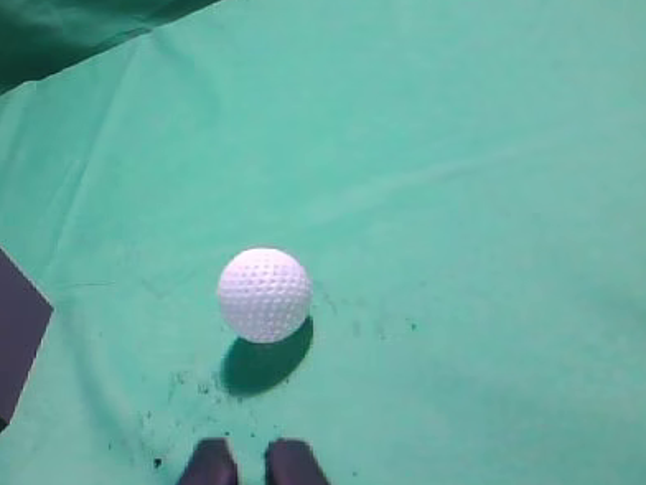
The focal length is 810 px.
The spot at pixel (617, 144) lies at roughly 327 mm from the camera.
The z-distance from the camera to the small white dimpled ball located at (262, 294) is 301 mm.
From the lens, the spot at pixel (234, 200) is about 417 mm away.
In the comparison between the spot at pixel (603, 413) and the spot at pixel (46, 424), the closer to the camera is the spot at pixel (603, 413).
Of the spot at pixel (206, 160) and the spot at pixel (132, 477), the more remote from the camera is the spot at pixel (206, 160).
In camera coordinates, the spot at pixel (320, 203) has a depth of 381 mm.
